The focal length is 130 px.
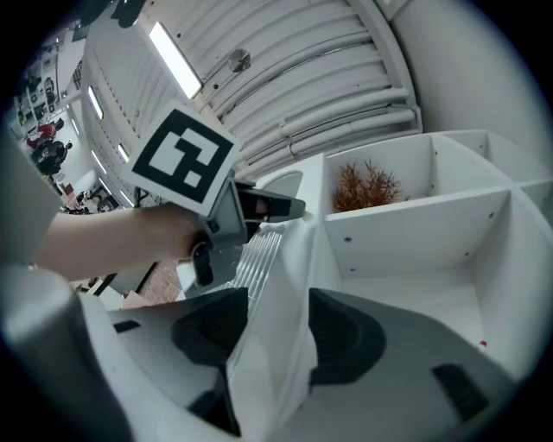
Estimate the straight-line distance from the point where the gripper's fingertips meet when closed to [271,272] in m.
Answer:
0.07

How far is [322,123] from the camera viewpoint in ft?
2.61

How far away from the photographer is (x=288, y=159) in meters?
1.08

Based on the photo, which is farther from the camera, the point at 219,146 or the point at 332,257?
the point at 332,257

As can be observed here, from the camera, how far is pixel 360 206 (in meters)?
0.31

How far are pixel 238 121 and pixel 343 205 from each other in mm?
1571

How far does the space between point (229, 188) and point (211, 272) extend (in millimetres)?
91

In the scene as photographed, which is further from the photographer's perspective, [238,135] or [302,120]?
[238,135]

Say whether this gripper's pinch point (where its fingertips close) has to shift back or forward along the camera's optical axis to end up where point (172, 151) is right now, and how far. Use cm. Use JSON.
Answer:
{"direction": "back", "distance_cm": 2.9}

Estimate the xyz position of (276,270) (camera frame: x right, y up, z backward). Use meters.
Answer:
(0.000, -0.067, -0.170)

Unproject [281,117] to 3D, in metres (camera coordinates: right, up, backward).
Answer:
(0.041, 1.063, -1.129)

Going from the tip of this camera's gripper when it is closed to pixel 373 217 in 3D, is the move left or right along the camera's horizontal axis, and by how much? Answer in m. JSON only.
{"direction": "right", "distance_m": 0.156}

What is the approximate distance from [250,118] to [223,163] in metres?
1.58

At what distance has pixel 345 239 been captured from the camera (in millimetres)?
226

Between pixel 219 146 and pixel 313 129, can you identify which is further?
pixel 313 129

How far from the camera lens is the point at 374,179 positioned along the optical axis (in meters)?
0.30

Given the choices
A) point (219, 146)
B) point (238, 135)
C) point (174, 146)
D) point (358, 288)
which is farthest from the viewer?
point (238, 135)

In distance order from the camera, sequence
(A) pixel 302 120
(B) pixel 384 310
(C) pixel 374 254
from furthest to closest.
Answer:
(A) pixel 302 120
(C) pixel 374 254
(B) pixel 384 310

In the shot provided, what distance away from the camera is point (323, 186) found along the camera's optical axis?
0.884ft

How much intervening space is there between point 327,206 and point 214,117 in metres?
1.74

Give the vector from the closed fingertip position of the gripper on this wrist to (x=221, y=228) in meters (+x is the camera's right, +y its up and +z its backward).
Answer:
(-0.042, 0.047, -0.004)

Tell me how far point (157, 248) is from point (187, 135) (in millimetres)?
113

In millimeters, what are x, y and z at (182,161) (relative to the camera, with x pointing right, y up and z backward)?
(-75, 48, -85)

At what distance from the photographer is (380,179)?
0.29 meters

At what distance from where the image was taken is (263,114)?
3.759 feet

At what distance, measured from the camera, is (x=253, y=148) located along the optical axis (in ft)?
3.57

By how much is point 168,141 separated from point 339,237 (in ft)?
0.88
